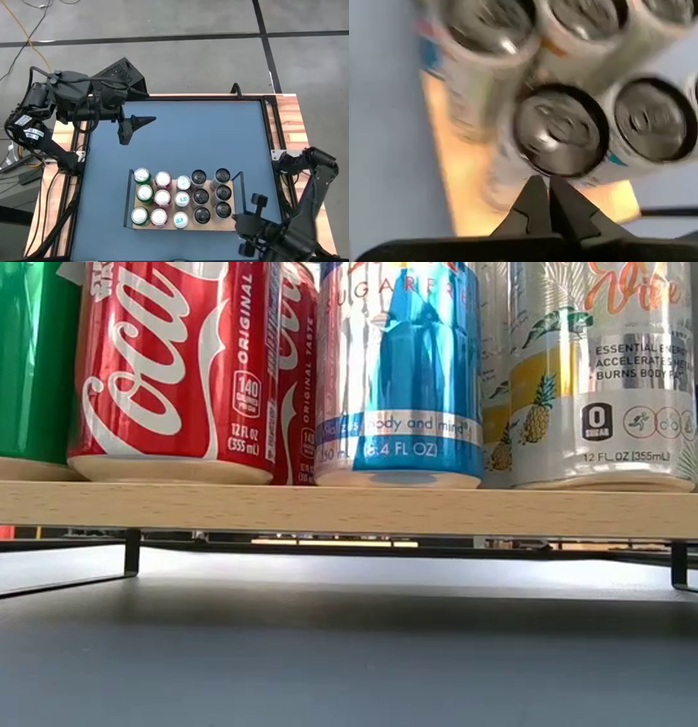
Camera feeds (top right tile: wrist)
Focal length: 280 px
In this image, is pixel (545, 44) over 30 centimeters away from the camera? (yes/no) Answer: No
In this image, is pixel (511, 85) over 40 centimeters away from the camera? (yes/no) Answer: No
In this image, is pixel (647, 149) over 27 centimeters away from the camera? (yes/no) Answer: No
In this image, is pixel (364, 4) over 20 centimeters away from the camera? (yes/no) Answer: Yes
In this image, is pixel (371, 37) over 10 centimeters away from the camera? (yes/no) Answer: Yes
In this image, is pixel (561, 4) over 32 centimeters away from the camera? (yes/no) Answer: No
